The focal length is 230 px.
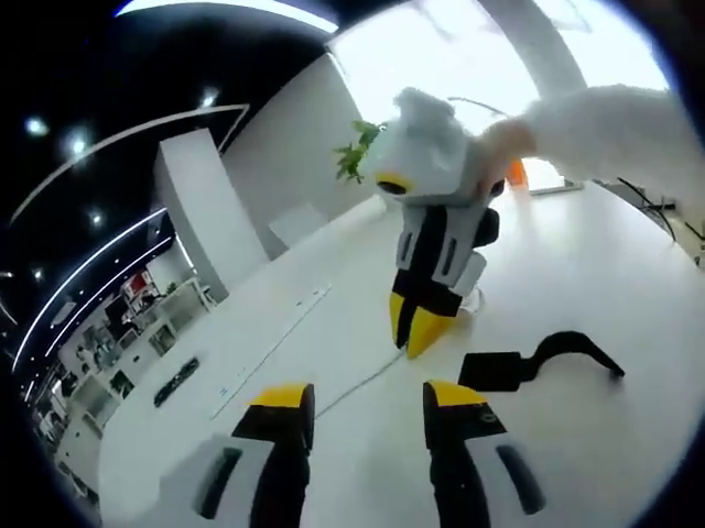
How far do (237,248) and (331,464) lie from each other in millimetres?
2763

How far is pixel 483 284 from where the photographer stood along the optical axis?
0.217 m

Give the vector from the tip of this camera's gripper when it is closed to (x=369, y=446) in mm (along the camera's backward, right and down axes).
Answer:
(5, 8, 61)

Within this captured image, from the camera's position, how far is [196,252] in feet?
7.192

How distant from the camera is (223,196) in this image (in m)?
2.301

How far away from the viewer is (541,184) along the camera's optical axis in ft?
1.298

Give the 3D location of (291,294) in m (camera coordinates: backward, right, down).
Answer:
(-0.419, -0.130, 0.037)

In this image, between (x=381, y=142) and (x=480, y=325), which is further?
(x=480, y=325)

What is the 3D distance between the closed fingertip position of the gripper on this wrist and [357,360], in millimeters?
79

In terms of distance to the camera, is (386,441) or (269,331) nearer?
(386,441)

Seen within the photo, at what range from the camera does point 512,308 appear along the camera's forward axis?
16.8 centimetres

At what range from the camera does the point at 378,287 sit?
305 mm

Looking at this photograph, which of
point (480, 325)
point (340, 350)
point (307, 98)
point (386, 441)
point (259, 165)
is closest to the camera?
point (386, 441)

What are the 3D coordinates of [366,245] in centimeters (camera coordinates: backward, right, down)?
(-50.7, 1.2, -6.4)

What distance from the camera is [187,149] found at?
73.53 inches

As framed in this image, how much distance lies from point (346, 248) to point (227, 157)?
142.61 inches

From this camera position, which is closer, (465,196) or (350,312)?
(465,196)

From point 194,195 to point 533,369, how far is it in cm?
292.1

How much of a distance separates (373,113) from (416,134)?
92.93 inches

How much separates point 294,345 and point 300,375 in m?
0.056

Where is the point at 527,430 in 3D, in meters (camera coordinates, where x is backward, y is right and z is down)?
(-0.081, 0.094, 0.088)

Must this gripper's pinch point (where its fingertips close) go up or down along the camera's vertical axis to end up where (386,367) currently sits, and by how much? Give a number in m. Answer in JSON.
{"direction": "down", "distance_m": 0.026}

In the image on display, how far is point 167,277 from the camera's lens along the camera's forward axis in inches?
129.91

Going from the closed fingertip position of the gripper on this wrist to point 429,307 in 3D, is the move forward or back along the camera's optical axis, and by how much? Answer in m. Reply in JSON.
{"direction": "forward", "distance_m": 0.033}

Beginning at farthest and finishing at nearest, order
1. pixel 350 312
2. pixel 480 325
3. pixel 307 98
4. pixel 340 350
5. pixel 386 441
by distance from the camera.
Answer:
pixel 307 98 → pixel 350 312 → pixel 340 350 → pixel 480 325 → pixel 386 441

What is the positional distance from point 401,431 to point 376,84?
256.7 cm

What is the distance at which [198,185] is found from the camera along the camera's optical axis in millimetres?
2040
